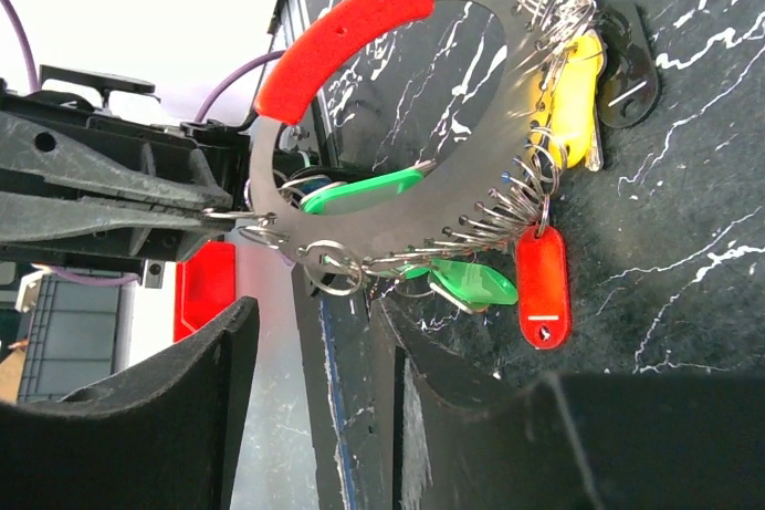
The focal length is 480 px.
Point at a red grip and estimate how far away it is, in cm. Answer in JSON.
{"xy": [389, 3], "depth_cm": 17.1}
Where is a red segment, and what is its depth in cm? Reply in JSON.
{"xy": [540, 252], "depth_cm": 19.0}
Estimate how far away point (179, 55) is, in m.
0.64
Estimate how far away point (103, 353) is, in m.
2.09
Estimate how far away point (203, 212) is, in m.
0.17
